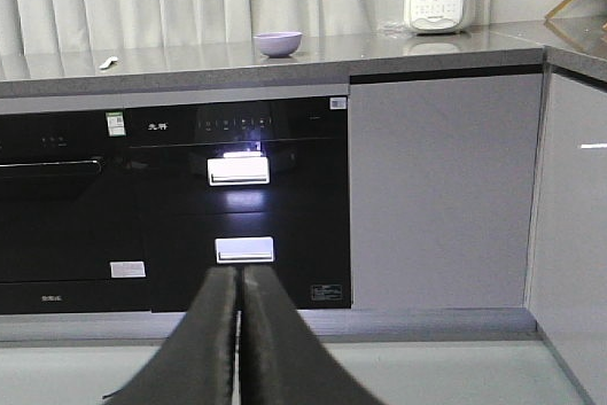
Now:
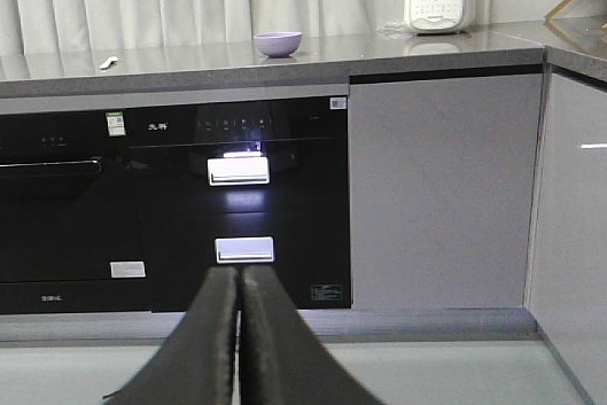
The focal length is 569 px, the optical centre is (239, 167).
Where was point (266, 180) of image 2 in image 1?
[266, 180]
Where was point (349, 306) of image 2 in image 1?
[349, 306]
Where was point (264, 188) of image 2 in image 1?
[264, 188]
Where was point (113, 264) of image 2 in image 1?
[113, 264]
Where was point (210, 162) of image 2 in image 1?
[210, 162]
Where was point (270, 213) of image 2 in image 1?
[269, 214]
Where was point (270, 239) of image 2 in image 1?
[270, 239]
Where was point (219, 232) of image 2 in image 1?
[219, 232]
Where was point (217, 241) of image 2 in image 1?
[217, 241]
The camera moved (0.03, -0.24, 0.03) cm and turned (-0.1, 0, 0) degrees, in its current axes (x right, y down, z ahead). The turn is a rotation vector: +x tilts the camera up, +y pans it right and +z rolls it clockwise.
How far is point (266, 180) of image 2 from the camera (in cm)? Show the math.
Match in image 1: (266, 180)
Lens distortion: small
Corrected for the turn = (266, 180) rotated by (0.1, 0, 0) degrees = (266, 179)
Shift in y = 179 - 180 = -1 px, too small to triangulate
Depth ≈ 148.6 cm
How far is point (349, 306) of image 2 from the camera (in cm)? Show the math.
Match in image 1: (349, 306)
Lens distortion: small
Corrected for the turn = (349, 306) rotated by (0.1, 0, 0) degrees = (349, 305)
Shift in y = 305 - 306 = -1 px, too small to triangulate
Depth ≈ 158.7 cm
